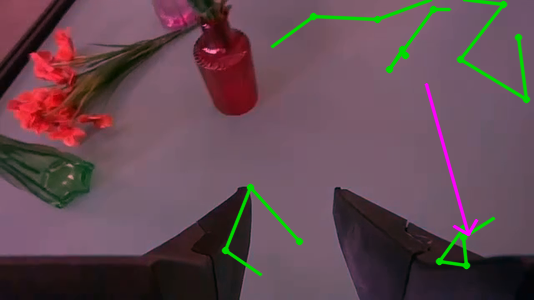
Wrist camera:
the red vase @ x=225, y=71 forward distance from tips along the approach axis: 178 mm
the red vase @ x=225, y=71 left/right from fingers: Left: 53 mm
